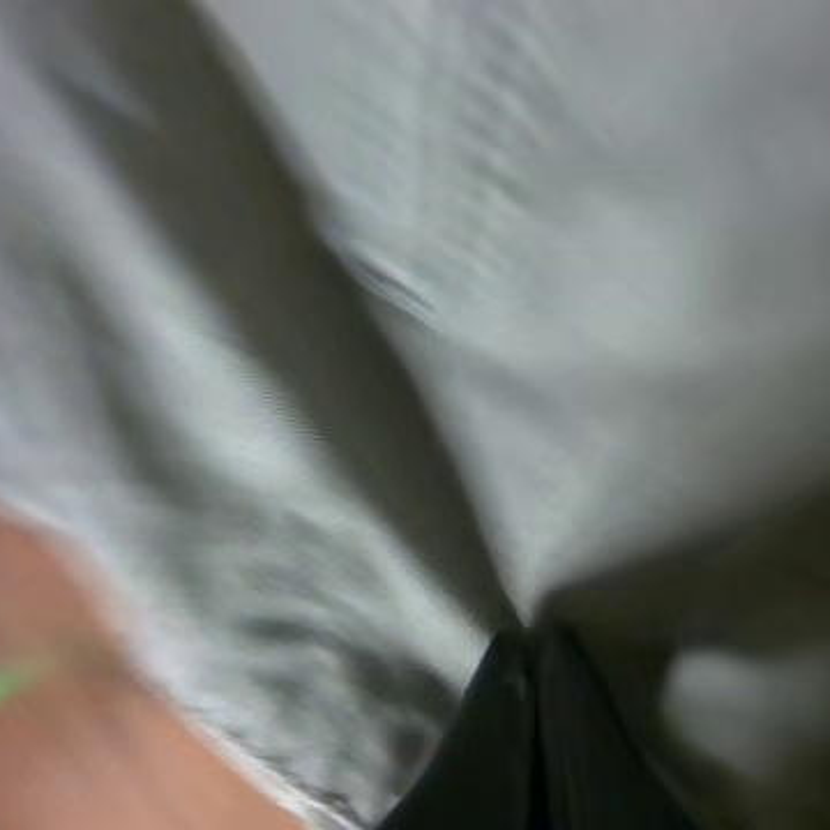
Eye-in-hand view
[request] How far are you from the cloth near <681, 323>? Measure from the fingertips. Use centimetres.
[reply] 5.7 centimetres.
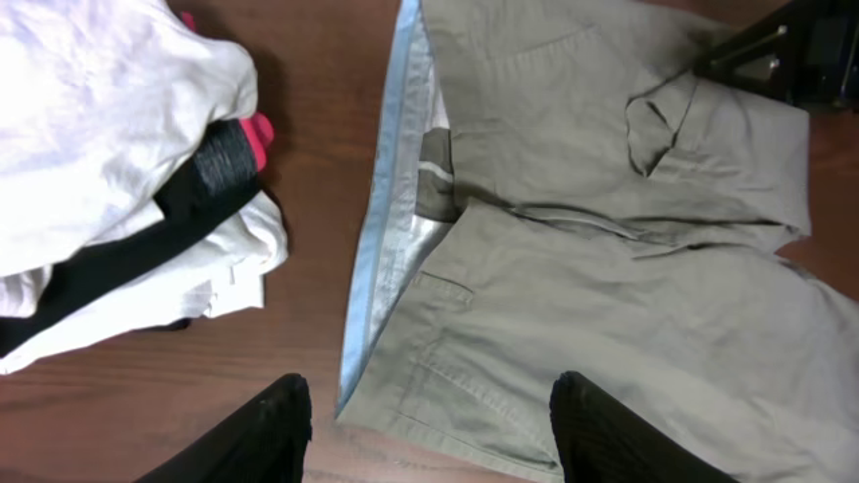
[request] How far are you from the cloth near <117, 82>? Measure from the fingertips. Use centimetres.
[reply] 27.0 centimetres.
